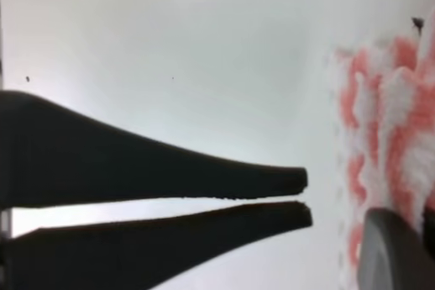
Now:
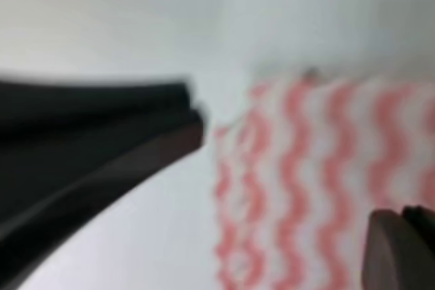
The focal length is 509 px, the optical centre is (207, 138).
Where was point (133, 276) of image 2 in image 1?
[198, 282]
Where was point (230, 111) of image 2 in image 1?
[324, 79]
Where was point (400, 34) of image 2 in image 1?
out of view
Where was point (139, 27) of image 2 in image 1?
out of view
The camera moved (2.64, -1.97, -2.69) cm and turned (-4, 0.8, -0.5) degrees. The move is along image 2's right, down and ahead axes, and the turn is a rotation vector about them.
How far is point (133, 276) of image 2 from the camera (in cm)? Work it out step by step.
Same point in image 1: (198, 282)
Lens distortion: small
Without the rotation = (198, 282) rotated by (4, -0.8, 0.5) degrees = (190, 244)
Shift in x = 190 − 133 = 57 px
Pixels from centre = 190 − 207 = -17 px
Depth = (focal length × move right − pixels from centre × move ahead) ÷ shift = (509 × 2.64 − (-17) × (-2.69)) ÷ 57 = (1343.76 − 45.73) ÷ 57 = 1298.03 ÷ 57 = 22.8 cm
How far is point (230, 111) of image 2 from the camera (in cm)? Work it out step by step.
Same point in image 1: (324, 79)
Lens distortion: small
Without the rotation = (324, 79) rotated by (4, -0.8, 0.5) degrees = (318, 44)
Shift in x = 318 − 230 = 88 px
Pixels from centre = 318 − 207 = 111 px
Depth = (focal length × move right − pixels from centre × move ahead) ÷ shift = (509 × 2.64 − 111 × (-2.69)) ÷ 88 = (1343.76 − (-298.59)) ÷ 88 = 1642.35 ÷ 88 = 18.7 cm
